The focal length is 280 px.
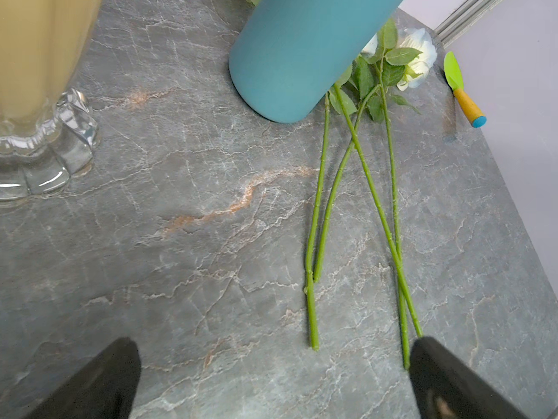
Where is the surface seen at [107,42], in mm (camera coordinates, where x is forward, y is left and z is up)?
(220, 139, 128)

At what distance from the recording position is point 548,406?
39.7cm

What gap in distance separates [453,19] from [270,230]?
0.77m

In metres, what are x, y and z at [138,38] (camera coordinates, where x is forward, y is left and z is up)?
(0.237, 0.123, 0.140)

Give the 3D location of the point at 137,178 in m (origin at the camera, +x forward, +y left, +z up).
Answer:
(0.201, 0.102, 0.021)

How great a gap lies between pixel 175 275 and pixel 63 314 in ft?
0.21

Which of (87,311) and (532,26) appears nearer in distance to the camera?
(87,311)

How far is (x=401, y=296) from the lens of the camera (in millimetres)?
308

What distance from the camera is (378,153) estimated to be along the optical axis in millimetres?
379

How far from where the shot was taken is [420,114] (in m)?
0.49

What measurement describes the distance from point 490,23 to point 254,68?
698 mm

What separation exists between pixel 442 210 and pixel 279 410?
342mm

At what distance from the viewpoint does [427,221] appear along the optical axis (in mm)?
388

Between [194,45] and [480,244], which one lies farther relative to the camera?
[480,244]

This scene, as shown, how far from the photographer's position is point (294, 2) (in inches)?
7.96

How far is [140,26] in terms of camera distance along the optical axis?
241 millimetres

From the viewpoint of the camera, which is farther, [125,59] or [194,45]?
[194,45]

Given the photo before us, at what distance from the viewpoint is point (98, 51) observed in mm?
213

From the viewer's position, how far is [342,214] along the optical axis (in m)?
0.30

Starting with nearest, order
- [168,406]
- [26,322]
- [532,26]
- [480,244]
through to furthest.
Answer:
[26,322] < [168,406] < [480,244] < [532,26]

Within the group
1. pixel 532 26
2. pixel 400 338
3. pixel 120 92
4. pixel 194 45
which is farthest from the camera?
pixel 532 26

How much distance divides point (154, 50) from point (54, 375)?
0.761 feet

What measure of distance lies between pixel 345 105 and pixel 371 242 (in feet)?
0.51
